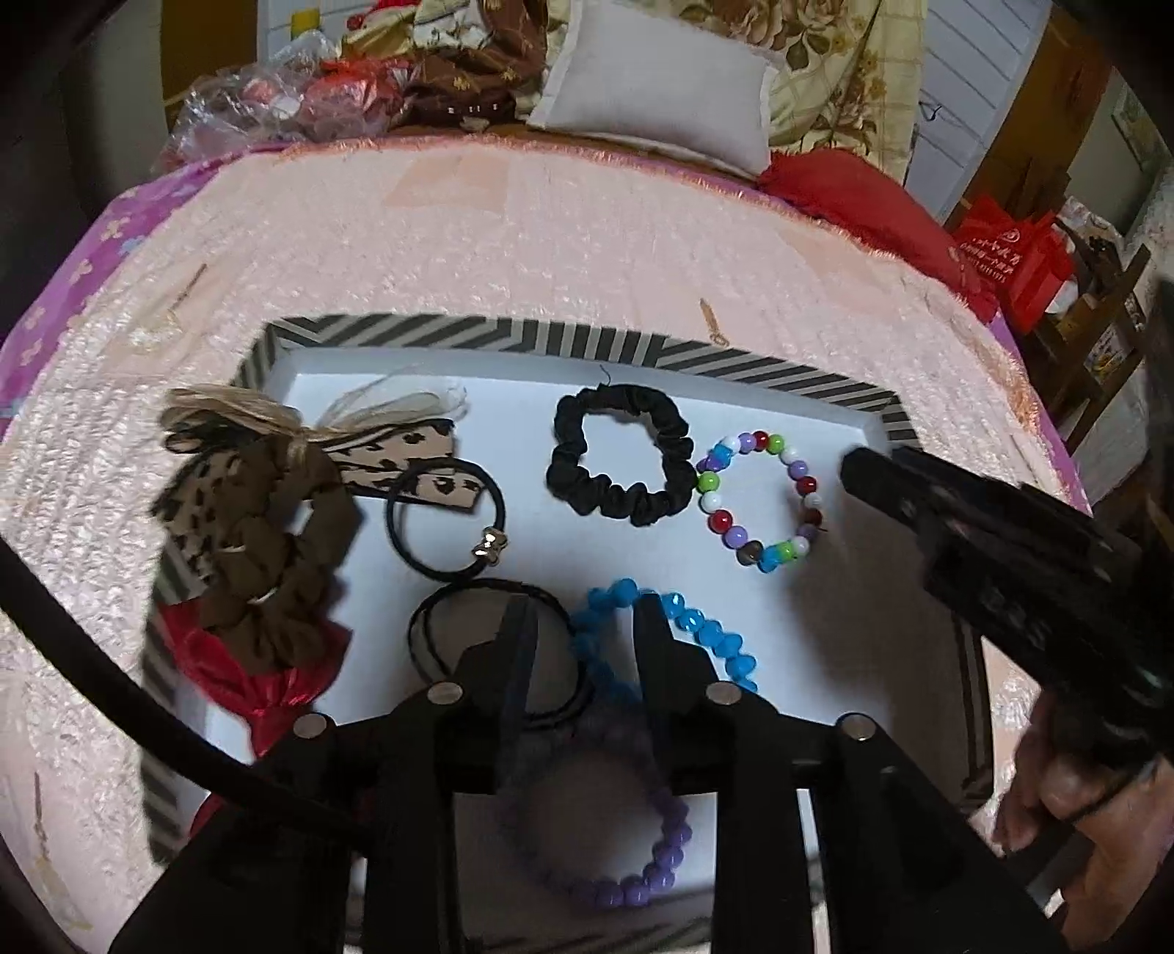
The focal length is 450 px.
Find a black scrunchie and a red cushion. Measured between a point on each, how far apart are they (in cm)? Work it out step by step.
Black scrunchie: pixel (569, 481), depth ≈ 17.5 cm
Red cushion: pixel (837, 187), depth ≈ 46.8 cm
Gap across the image ≈ 57.3 cm
Depth gap = 46.8 − 17.5 = 29.3 cm
Distance = √(gap across the image² + depth gap²) = √(57.3² + 29.3²) = 64.4 cm
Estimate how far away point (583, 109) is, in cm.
52.0
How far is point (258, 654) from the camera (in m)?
0.10
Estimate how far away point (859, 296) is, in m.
0.34
